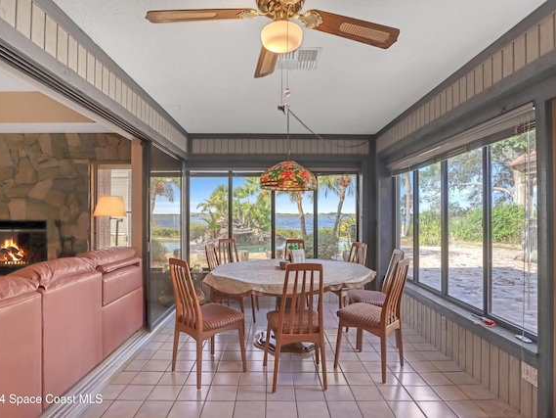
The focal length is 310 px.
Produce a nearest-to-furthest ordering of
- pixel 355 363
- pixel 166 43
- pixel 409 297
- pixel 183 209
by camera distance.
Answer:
pixel 166 43
pixel 355 363
pixel 409 297
pixel 183 209

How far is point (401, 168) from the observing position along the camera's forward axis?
430cm

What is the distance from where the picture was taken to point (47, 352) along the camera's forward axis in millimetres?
1929

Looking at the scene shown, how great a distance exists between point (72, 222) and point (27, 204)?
2.22 feet

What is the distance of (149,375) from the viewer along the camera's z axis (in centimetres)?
263

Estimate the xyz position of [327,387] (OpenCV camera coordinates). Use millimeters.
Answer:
(387, 1374, 2414)

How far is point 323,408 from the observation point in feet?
7.05

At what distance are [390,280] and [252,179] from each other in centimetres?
296

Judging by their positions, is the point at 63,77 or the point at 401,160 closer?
the point at 63,77

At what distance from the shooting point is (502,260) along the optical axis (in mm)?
2496

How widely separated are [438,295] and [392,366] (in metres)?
1.09

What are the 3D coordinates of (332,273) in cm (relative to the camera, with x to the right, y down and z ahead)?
(52, 61, 295)

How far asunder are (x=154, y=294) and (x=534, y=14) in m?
4.03

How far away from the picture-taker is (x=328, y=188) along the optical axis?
5.12 m

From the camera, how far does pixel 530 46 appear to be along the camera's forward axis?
6.21ft

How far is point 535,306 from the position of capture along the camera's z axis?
2072mm

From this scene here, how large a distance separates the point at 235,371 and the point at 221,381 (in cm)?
18

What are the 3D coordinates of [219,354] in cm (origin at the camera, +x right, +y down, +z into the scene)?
(-56, 139, 301)

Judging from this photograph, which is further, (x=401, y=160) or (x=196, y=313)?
(x=401, y=160)

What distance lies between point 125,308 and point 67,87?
6.50 ft

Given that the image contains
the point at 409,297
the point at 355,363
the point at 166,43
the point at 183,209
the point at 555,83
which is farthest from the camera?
the point at 183,209

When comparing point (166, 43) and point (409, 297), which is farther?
point (409, 297)

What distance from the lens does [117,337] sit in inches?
112
